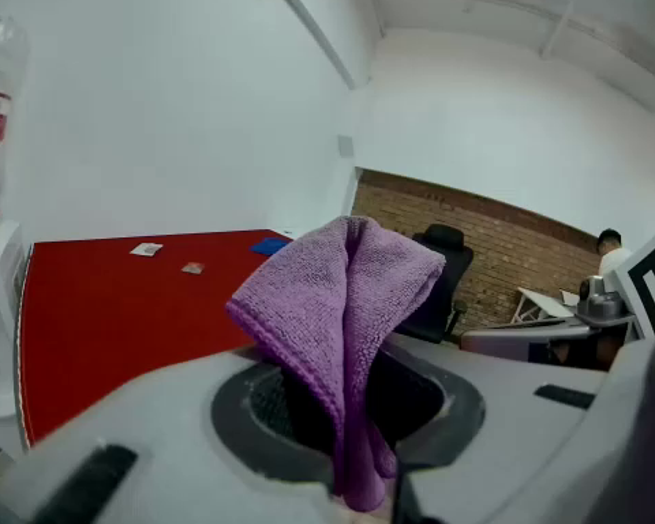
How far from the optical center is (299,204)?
1558 millimetres

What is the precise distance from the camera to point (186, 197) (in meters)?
0.802

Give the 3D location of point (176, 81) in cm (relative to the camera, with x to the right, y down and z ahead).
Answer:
(-61.3, -67.3, 51.9)

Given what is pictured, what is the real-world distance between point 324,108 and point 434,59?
4.453 ft

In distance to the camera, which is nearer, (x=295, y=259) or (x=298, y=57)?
(x=295, y=259)

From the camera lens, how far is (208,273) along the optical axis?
2.069 ft

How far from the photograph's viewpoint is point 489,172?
4.406 ft

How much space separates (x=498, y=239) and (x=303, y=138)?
1.918 metres

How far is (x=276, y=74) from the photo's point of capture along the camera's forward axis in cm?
86.6

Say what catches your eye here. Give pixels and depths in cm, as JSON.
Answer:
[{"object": "folded purple cloth", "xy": [344, 318], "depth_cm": 9.9}]

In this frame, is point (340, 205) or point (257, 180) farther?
point (340, 205)

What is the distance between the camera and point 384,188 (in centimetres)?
194.2

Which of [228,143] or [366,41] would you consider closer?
[228,143]

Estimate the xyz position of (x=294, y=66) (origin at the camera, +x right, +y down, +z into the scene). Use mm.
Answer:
(-231, -1191, 926)

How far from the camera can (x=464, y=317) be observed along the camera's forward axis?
180.6 cm

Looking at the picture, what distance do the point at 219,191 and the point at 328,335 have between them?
42.54 inches

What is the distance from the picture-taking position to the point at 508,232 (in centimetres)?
149.3

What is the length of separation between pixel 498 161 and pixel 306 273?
2057 millimetres
